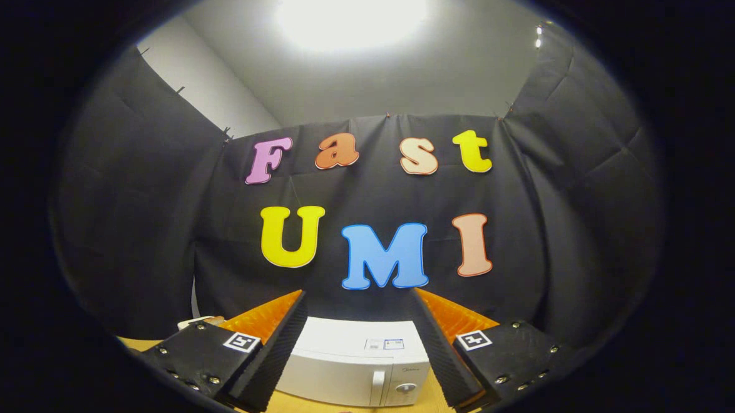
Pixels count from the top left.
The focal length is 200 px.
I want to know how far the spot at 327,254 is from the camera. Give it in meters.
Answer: 0.772 meters
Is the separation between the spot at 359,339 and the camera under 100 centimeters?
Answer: yes
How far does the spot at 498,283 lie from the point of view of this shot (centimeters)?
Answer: 63.2 centimeters
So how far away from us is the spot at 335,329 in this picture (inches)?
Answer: 18.7 inches
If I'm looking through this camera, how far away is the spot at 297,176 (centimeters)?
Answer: 93.7 centimeters
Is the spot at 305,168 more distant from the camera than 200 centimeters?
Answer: no
